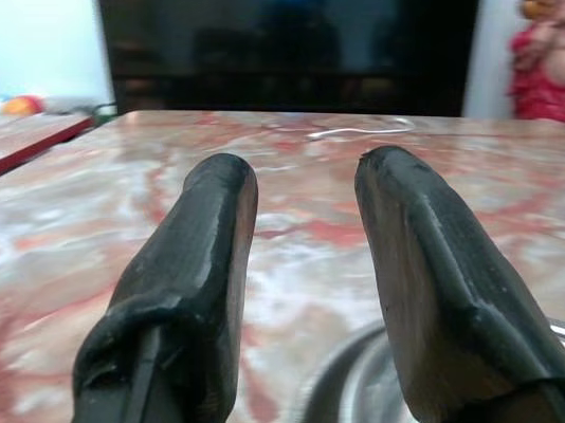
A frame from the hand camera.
<question>What depth would a depth sensor at the camera report for the spot at [363, 400]?
(A) 36.5 cm
(B) 17.0 cm</question>
<answer>(B)</answer>
<question>Give the 3D distance separating the spot at [411, 195] and the spot at [363, 400].
(A) 22.1 cm
(B) 7.1 cm
(C) 12.5 cm
(D) 38.8 cm</question>
<answer>(C)</answer>
<question>What distance is the spot at [531, 33] from the camera at?
(A) 201.9 cm
(B) 112.1 cm
(C) 363.6 cm
(D) 62.2 cm</question>
<answer>(B)</answer>
<question>Is the gap between the camera and the spot at [504, 224] smaller than 69 cm?
(A) No
(B) Yes</question>
<answer>(B)</answer>
<question>Between the spot at [363, 170] and the spot at [504, 224], what's the distance?
(A) 38.9 cm
(B) 66.1 cm
(C) 112.6 cm
(D) 22.8 cm</question>
<answer>(A)</answer>
<question>Based on this photo, what's the distance between the spot at [531, 33] and the spot at [516, 125]?
(A) 10.3 cm
(B) 16.7 cm
(C) 26.9 cm
(D) 43.3 cm</question>
<answer>(D)</answer>
